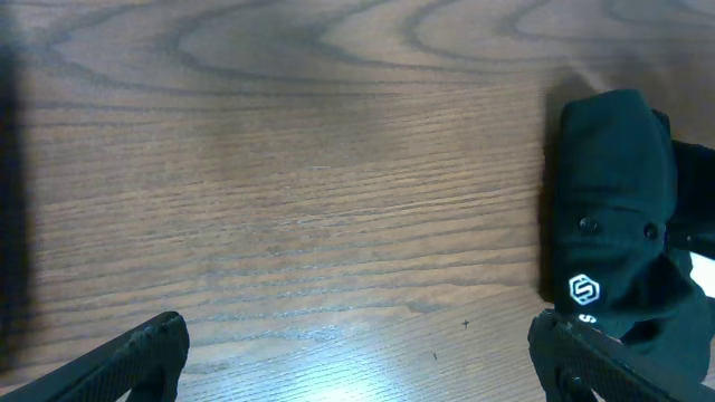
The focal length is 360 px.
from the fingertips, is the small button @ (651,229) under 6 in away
No
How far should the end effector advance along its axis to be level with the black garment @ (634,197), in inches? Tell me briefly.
Looks like 7.4 in.
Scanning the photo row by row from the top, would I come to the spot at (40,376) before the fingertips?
No.
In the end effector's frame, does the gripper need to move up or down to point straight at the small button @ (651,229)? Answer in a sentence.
Shift down.
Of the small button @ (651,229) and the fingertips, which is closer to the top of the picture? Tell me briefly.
The small button @ (651,229) is closer to the top edge than the fingertips.
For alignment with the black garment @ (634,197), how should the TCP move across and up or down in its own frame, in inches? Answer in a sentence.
It's 8.6 in right and 2.0 in down.
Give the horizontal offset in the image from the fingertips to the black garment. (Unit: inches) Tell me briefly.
Around 8.6 in right.
